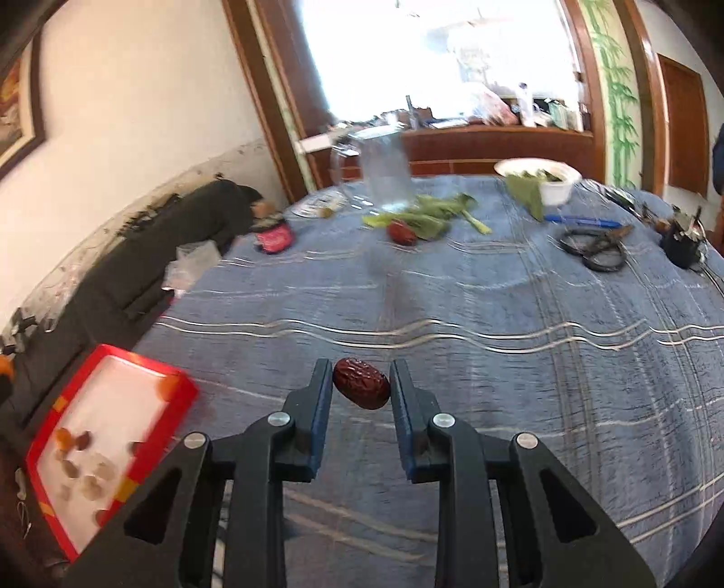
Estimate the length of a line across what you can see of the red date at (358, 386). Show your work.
Real span ≈ 1.9 cm
Edges: (348, 400), (374, 366)
Apparent span = sqrt((374 - 348)^2 + (400 - 366)^2) = 43 px
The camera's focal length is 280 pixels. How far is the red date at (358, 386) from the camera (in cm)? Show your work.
Depth = focal length * real span / apparent span = 280 * 1.9 / 43 = 12.4 cm
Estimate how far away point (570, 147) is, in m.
0.565
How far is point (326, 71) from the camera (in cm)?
106.1
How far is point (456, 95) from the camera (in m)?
0.812
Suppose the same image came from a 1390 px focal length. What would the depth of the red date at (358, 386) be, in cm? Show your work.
Depth = focal length * real span / apparent span = 1390 * 1.9 / 43 = 61.4 cm
